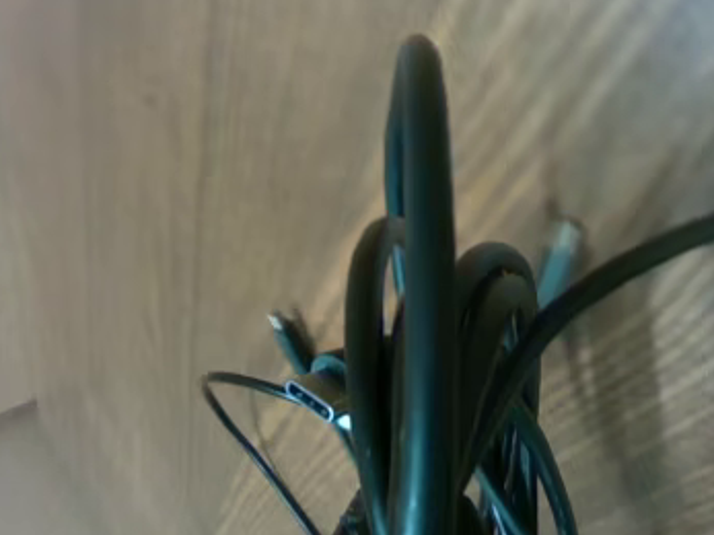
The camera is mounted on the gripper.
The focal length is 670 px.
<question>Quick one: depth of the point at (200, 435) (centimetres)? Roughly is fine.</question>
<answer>About 47 centimetres from the camera.</answer>
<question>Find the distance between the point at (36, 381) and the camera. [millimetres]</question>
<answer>I'd estimate 929 millimetres.</answer>
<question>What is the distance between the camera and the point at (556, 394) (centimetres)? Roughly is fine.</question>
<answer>It's roughly 19 centimetres from the lens.</answer>
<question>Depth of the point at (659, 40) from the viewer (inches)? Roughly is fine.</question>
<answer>I'd estimate 5 inches.</answer>
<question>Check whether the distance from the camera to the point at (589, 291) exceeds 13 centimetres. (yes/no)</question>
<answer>Yes</answer>
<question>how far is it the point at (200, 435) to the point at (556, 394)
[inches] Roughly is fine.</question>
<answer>About 13 inches, straight-line.</answer>
